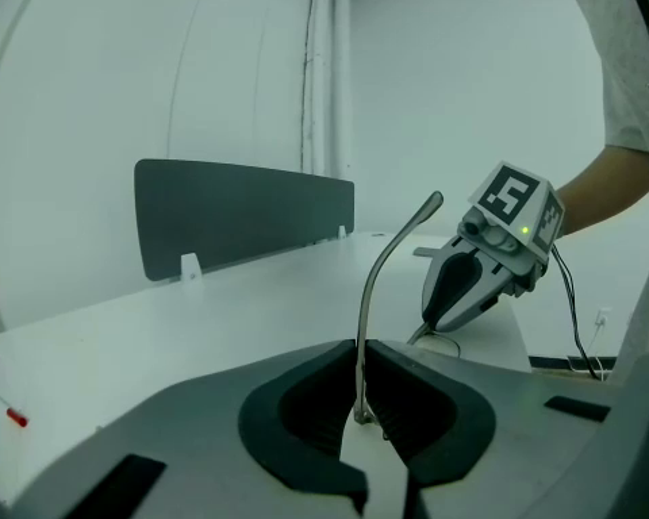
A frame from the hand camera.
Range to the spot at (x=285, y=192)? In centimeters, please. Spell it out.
sixty-three centimetres
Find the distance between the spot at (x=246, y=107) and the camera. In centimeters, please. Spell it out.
fifty-nine centimetres
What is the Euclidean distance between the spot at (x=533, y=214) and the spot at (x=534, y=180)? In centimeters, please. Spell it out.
four centimetres
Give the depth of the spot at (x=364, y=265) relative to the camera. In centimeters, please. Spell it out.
fifty-two centimetres
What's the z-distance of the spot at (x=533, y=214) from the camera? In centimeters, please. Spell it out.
twelve centimetres
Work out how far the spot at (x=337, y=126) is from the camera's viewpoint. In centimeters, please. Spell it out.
ninety-two centimetres
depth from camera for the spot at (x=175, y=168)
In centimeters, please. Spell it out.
thirty-seven centimetres
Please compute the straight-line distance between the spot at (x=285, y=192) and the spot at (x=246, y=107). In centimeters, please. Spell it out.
thirty-four centimetres
